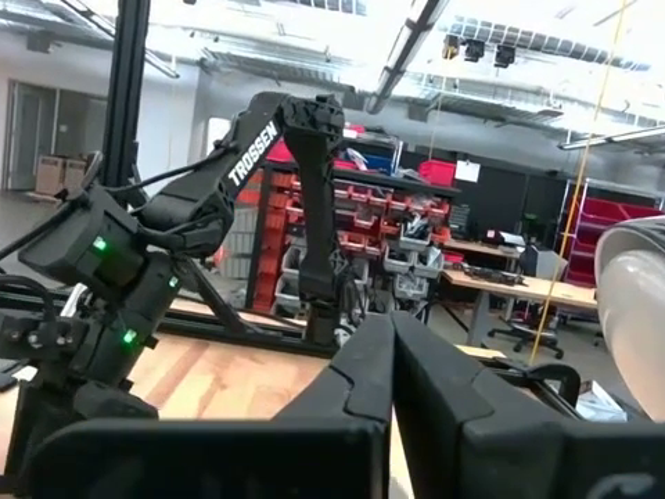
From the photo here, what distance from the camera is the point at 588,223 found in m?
3.73

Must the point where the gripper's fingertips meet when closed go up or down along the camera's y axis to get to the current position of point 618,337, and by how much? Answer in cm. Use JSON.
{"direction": "down", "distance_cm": 2.4}

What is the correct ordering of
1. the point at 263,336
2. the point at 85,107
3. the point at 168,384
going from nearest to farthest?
the point at 168,384, the point at 263,336, the point at 85,107

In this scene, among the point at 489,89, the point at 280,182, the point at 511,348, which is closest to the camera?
the point at 280,182

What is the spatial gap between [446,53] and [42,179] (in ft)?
14.45

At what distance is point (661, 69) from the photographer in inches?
152.95

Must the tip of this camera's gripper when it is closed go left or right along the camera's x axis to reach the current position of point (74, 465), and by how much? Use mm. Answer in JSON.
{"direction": "left", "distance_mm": 34}

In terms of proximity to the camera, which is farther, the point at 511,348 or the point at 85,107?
the point at 85,107

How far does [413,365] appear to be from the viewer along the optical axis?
0.08m

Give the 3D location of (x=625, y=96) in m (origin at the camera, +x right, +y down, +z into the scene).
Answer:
(2.862, -1.495, 4.281)

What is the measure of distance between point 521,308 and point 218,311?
11.238 ft

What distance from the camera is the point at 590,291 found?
2.52 m

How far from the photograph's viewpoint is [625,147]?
14.643 ft

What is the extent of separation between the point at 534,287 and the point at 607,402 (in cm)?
65.4

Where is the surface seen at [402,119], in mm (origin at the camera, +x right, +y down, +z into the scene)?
(724, -1336, 4621)

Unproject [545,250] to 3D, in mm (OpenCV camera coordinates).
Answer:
(1747, 6, 3632)

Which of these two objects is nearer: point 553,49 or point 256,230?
point 256,230

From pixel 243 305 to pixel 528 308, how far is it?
2351mm

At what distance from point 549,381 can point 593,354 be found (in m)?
3.42

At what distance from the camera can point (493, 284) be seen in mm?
2279

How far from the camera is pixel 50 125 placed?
488.0 centimetres

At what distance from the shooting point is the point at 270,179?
2.48 meters

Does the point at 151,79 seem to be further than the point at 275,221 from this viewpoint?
Yes

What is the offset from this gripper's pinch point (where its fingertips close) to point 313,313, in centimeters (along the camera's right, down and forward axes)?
(-4.3, 8.6, 62.6)

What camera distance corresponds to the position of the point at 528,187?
12.762 feet

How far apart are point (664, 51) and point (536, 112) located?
1.10m

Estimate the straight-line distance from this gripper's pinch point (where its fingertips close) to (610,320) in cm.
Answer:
17.1
